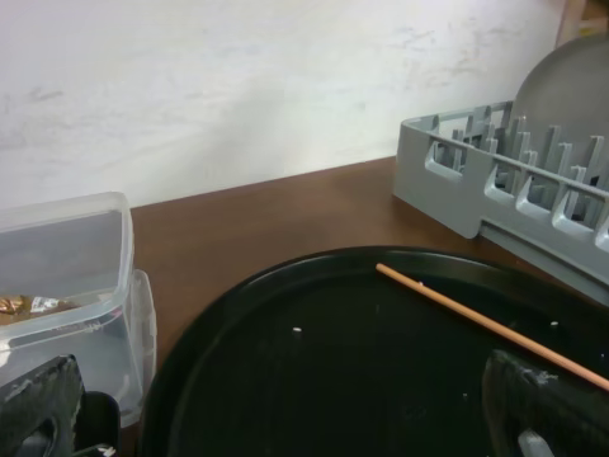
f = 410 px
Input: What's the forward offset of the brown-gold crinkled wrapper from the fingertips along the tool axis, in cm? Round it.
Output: 23
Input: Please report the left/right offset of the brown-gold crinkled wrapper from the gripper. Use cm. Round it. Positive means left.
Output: 25
